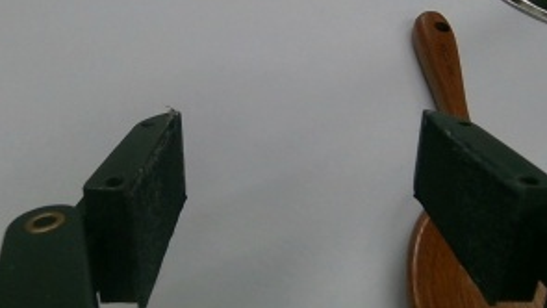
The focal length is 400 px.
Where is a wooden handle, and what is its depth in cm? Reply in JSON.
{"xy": [432, 32], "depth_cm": 23.3}
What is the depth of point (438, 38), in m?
0.230
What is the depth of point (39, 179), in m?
0.169
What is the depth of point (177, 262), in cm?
15.4
